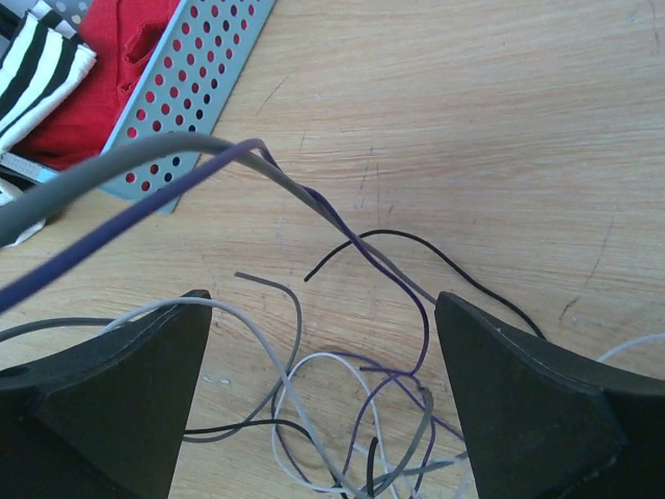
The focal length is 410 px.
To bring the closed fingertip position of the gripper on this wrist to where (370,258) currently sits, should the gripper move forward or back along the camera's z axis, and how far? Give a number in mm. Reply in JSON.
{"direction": "forward", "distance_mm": 116}

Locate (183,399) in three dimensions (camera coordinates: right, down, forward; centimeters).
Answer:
(-4.6, 4.4, 12.2)

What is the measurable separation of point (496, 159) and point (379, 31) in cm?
14.7

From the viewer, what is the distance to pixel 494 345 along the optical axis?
0.328 ft

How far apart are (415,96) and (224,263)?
0.611ft

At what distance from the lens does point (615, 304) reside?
8.02 inches

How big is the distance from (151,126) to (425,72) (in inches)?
8.10

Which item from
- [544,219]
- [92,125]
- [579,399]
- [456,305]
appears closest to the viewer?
[579,399]

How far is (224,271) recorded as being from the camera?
0.31m

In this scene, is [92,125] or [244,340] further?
[92,125]

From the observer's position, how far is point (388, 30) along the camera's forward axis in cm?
31.3

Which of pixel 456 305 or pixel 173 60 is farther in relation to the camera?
pixel 173 60

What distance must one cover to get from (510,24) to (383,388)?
0.825 feet

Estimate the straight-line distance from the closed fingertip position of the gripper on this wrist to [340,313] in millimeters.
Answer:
117

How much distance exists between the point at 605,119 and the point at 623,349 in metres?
0.13

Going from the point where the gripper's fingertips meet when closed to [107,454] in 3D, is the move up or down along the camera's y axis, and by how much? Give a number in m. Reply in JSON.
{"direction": "down", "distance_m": 0.022}

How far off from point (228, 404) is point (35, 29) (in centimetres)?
37.1

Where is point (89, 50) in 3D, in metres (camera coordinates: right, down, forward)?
(-0.211, -0.174, 0.348)

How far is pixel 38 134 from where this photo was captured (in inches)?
14.32

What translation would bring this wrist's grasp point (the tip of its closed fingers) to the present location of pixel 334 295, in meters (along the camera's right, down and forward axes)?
(0.005, 0.011, 0.120)

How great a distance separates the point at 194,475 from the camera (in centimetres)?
27.3

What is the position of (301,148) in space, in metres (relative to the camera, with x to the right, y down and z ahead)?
(-0.025, -0.080, 0.315)

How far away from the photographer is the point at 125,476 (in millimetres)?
87

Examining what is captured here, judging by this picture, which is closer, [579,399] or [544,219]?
[579,399]

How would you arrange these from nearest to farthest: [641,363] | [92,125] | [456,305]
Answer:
[456,305] < [641,363] < [92,125]

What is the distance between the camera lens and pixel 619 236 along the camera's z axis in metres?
0.21

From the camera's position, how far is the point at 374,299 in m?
0.26
